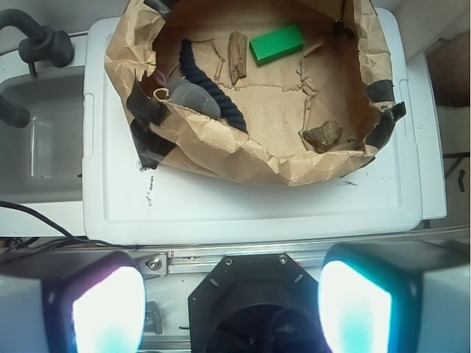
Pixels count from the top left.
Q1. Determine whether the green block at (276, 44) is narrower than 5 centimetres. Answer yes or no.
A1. yes

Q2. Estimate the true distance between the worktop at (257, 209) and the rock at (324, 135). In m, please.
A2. roughly 0.114 metres

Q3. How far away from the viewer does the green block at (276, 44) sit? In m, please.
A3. roughly 0.294 metres

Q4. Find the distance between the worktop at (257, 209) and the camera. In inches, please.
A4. roughly 11.4 inches

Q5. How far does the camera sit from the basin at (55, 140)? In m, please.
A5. roughly 0.306 metres

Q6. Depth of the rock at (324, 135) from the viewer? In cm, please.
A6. roughly 26.7 centimetres

